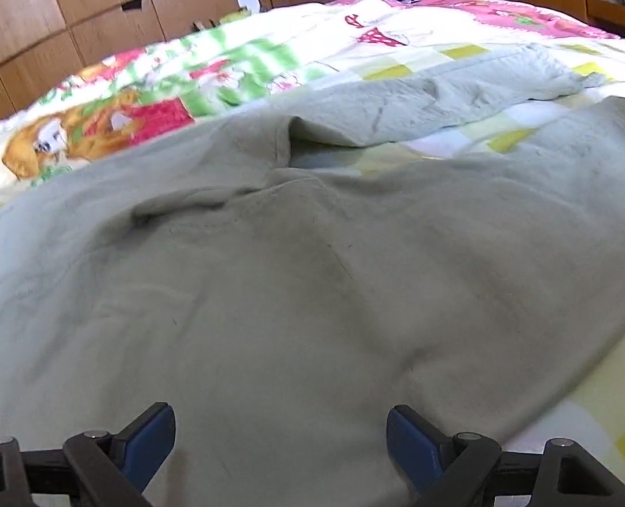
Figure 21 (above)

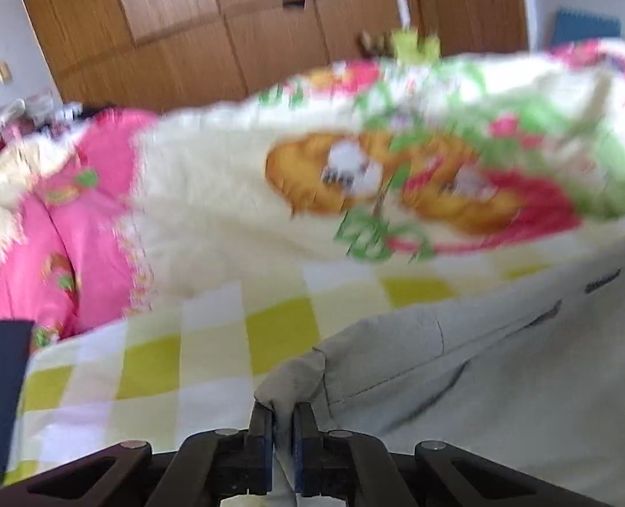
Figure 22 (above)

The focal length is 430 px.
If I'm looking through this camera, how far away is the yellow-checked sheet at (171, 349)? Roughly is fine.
Roughly 33 centimeters.
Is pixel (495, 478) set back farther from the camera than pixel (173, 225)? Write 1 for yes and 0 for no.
0
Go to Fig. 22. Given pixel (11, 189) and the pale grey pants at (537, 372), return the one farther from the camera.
Pixel (11, 189).
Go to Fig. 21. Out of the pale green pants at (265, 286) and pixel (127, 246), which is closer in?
The pale green pants at (265, 286).
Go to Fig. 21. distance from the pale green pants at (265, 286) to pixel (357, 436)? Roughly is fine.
Roughly 9 centimeters.
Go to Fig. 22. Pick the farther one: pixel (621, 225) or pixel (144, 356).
Pixel (621, 225).
